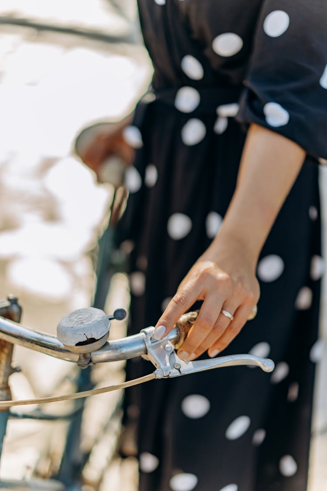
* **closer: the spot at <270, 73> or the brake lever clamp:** brake lever clamp
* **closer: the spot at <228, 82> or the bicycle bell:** bicycle bell
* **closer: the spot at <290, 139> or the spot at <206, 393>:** spot at <290, 139>
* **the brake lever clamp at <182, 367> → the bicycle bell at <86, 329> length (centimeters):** 13
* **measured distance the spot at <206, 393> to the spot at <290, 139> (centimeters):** 50
